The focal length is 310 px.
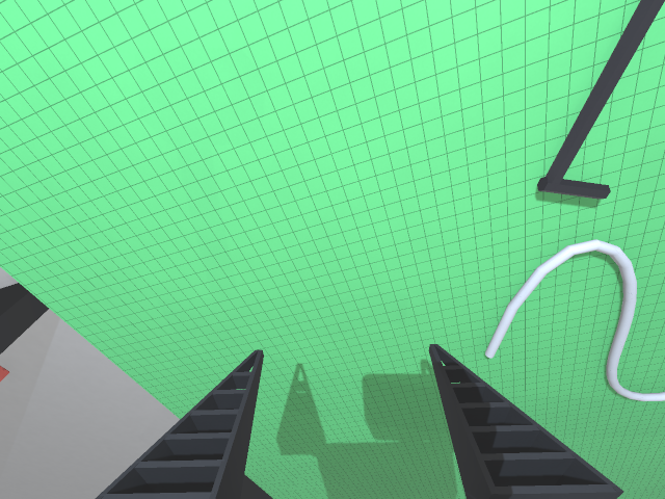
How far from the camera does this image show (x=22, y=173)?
0.482ft

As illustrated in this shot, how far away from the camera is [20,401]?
200.2 cm

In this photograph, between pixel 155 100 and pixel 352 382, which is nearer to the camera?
pixel 155 100

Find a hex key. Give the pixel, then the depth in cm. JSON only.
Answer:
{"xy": [595, 105], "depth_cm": 11.9}

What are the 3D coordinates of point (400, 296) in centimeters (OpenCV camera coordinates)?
(4.0, 2.8, 18.6)

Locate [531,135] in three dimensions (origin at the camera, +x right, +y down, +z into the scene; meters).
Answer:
(0.084, -0.048, 0.132)

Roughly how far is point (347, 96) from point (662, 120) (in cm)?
12.9

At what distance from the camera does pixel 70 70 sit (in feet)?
0.401

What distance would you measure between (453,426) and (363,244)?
8.9 centimetres

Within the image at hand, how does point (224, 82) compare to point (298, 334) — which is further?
point (298, 334)

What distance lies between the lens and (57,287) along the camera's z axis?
18.8 centimetres

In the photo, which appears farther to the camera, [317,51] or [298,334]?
[298,334]

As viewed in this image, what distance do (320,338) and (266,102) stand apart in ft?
0.477

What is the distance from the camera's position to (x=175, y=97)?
0.127 meters

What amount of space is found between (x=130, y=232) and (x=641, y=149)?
24.3 cm

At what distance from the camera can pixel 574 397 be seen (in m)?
0.241

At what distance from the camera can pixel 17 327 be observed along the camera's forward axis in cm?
119.5

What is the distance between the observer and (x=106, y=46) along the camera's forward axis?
11.7cm
